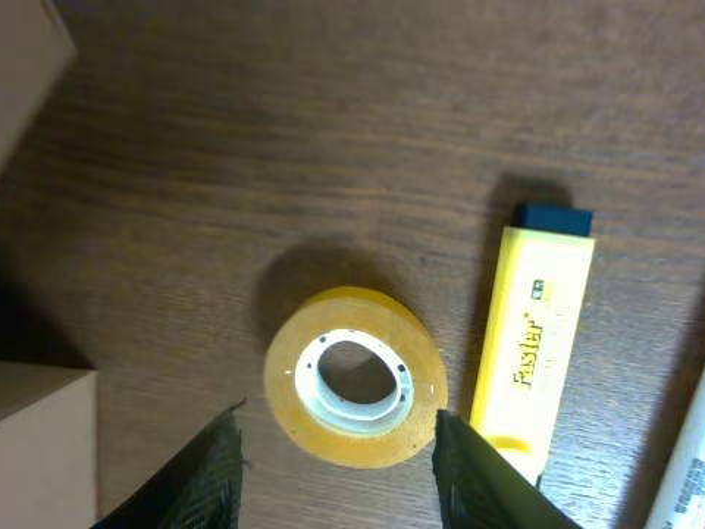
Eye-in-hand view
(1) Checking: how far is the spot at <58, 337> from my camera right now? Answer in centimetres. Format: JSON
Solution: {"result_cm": 17.5}
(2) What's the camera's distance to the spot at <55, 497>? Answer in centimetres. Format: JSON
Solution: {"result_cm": 15.7}
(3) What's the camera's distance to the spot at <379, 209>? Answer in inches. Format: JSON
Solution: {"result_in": 6.2}
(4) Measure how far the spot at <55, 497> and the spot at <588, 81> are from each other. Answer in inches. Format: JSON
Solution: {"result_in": 8.6}
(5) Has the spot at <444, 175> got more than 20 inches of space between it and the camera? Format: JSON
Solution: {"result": false}
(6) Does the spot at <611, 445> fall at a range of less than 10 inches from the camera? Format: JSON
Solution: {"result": true}
